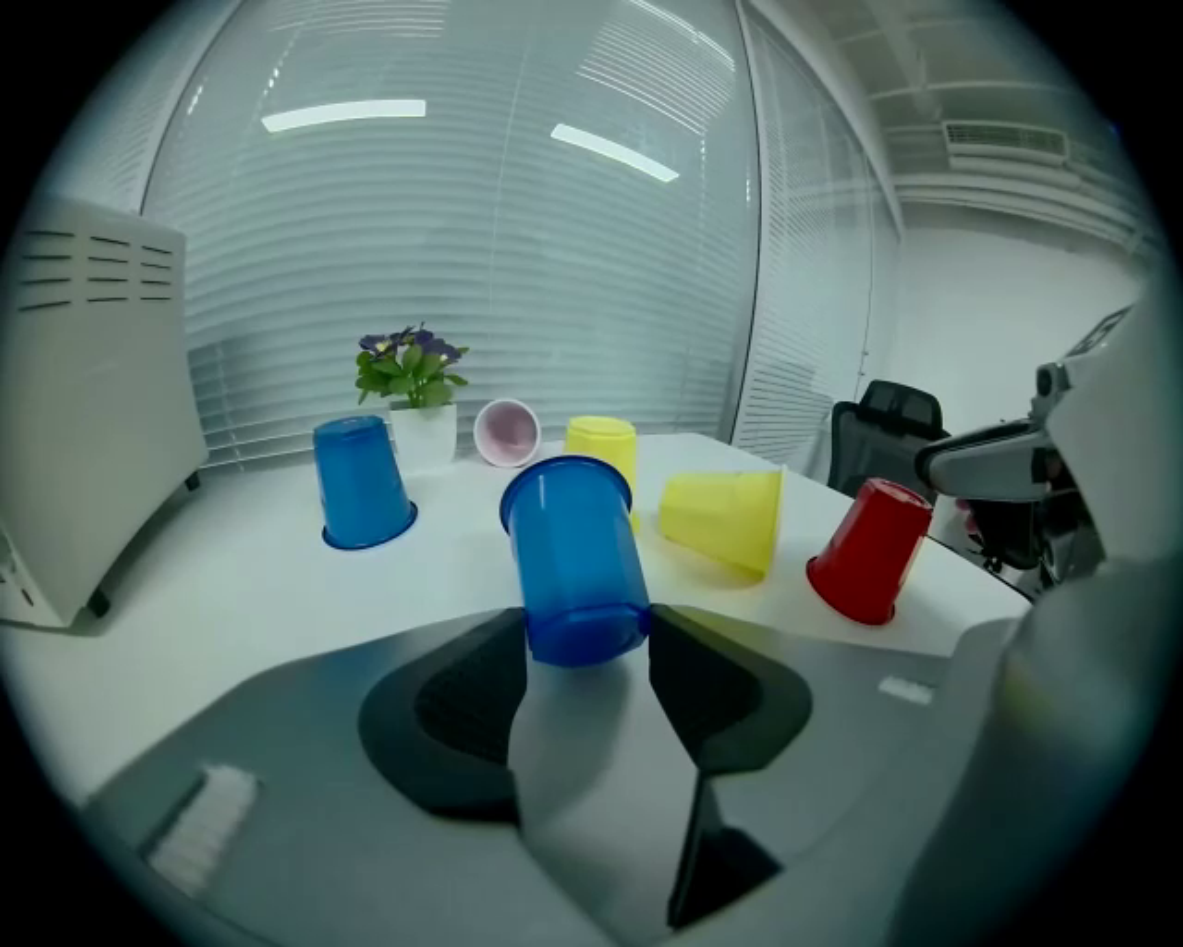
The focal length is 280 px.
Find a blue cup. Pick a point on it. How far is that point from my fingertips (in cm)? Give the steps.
Where the fingertips would meet: pixel (612, 598), depth ≈ 11.0 cm
Blue cup: pixel (573, 555), depth ≈ 10.0 cm
Ahead = object depth − fingertip depth = 10.0 − 11.0 = -1.0 cm
Right of the fingertips ≈ -1.5 cm
Down from the fingertips ≈ -2.2 cm
Distance = √(ahead² + right² + down²) = √((-1.0)² + (-1.5)² + (-2.2)²) = 2.8 cm
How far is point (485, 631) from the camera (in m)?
0.07
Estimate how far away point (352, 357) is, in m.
0.26
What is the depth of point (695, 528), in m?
0.17
